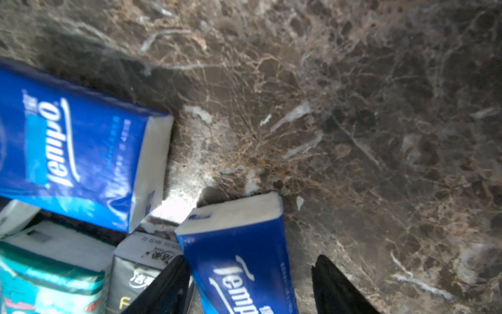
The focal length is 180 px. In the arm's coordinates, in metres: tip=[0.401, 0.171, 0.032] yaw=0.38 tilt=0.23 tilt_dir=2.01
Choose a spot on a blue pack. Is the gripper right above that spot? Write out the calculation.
Blue pack: pixel (239, 245)
Where the gripper would land: (249, 261)
Offset right in the image ≈ -0.005 m
Offset up in the image ≈ 0.018 m
Image right, in the arm's axes = (cos(yaw), sin(yaw)) = (cos(0.38), sin(0.38)) = (0.929, 0.371)
Image up, in the arm's axes = (-sin(yaw), cos(yaw)) = (-0.371, 0.929)
Move = offset right × image right + offset up × image up = -0.005 × (0.929, 0.371) + 0.018 × (-0.371, 0.929) = (-0.011, 0.015) m
Target = tip + move = (0.401, 0.171) + (-0.011, 0.015) = (0.390, 0.186) m
Length of the move = √((-0.011)² + 0.015²) = 0.019 m
Lined up (within 0.02 m)? 0.019 < 0.02, so yes
